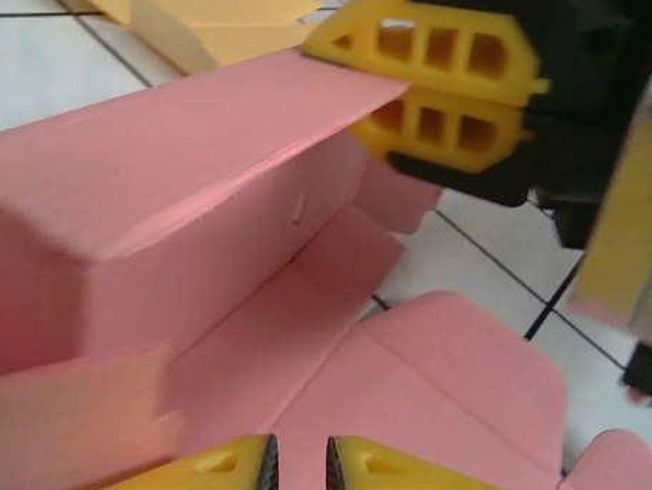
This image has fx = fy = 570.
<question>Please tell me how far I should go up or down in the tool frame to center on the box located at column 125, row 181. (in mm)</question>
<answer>up by 46 millimeters</answer>
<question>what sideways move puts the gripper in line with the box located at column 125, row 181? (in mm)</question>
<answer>left by 25 millimeters</answer>
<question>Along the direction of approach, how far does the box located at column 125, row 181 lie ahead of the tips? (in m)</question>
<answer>0.007 meters</answer>
